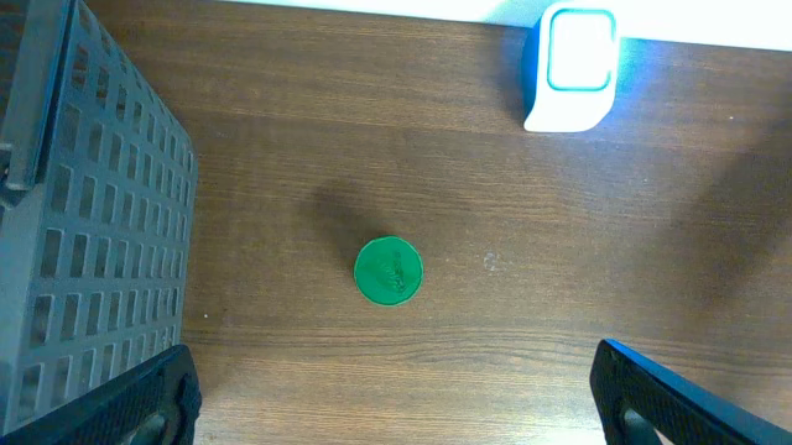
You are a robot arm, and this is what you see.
The TCP must translate sideways to align with the basket at (100, 172), by 0.189 metres left.
